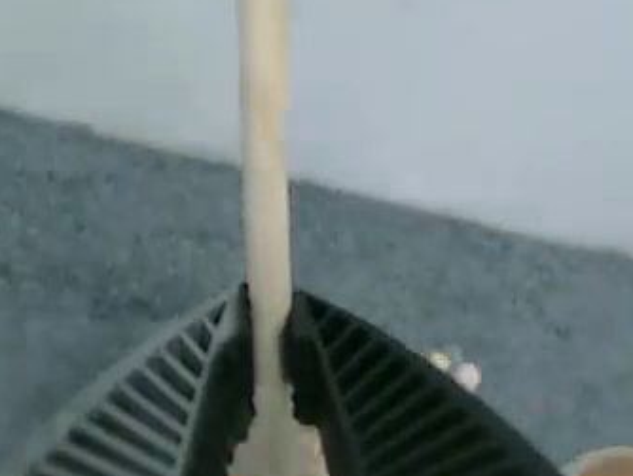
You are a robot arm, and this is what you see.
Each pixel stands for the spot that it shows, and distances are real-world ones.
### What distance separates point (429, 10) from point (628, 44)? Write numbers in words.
fourteen centimetres

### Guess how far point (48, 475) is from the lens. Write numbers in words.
nine centimetres

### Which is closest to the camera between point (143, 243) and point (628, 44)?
point (143, 243)

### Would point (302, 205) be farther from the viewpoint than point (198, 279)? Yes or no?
yes

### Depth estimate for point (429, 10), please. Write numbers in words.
forty-three centimetres

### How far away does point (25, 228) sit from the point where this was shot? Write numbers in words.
thirty-eight centimetres

